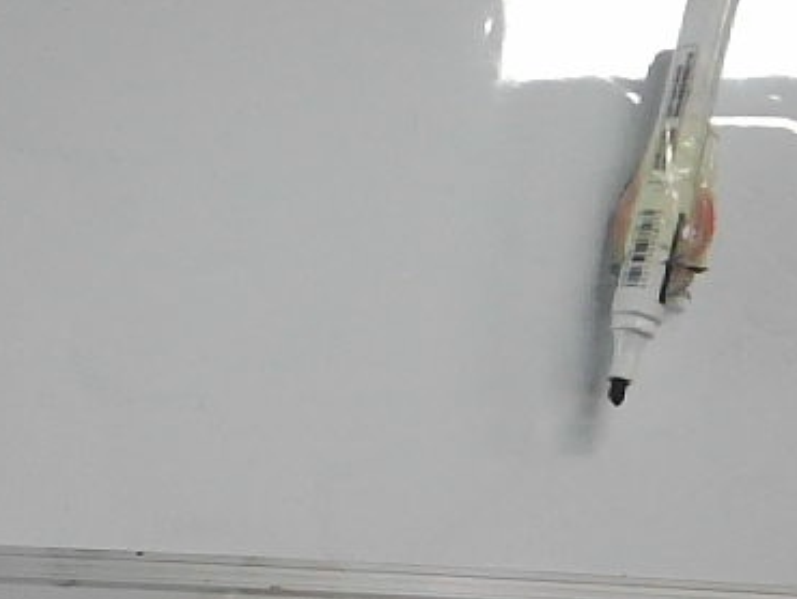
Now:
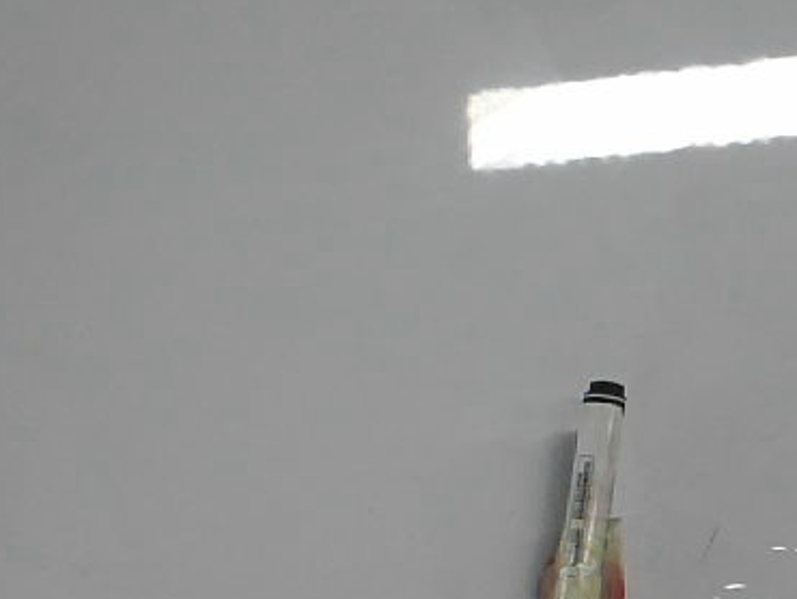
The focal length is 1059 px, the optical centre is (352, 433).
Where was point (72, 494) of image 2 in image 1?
[63, 69]
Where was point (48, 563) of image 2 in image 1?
[28, 143]
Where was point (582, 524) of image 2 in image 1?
[677, 123]
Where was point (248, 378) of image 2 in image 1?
out of view
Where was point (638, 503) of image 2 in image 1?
[737, 135]
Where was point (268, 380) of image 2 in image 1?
out of view
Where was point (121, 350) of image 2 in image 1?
out of view
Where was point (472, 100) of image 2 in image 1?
out of view
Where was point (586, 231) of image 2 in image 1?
out of view
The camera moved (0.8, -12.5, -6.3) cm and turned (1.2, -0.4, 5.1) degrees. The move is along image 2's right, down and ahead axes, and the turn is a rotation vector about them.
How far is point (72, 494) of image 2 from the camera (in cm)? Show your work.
Match in image 1: (63, 69)
Lens distortion: small
Without the rotation = (63, 69) rotated by (-1.2, 0.4, -5.1) degrees = (43, 121)
Disparity in y = 121 − 494 = -373 px
Pixels from centre = 121 − 433 = -312 px
Depth = (focal length × move down − pixels from centre × move ahead) ÷ disparity = (1059 × (-12.5) − (-312) × (-6.3)) ÷ (-373) = (-13237.5 − 1965.6) ÷ (-373) = -15203.1 ÷ (-373) = 40.8 cm
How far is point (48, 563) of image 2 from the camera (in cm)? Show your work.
Match in image 1: (28, 143)
Lens distortion: small
Without the rotation = (28, 143) rotated by (-1.2, 0.4, -5.1) degrees = (14, 197)
Disparity in y = 197 − 563 = -366 px
Pixels from centre = 197 − 433 = -236 px
Depth = (focal length × move down − pixels from centre × move ahead) ÷ disparity = (1059 × (-12.5) − (-236) × (-6.3)) ÷ (-366) = (-13237.5 − 1486.8) ÷ (-366) = -14724.3 ÷ (-366) = 40.2 cm
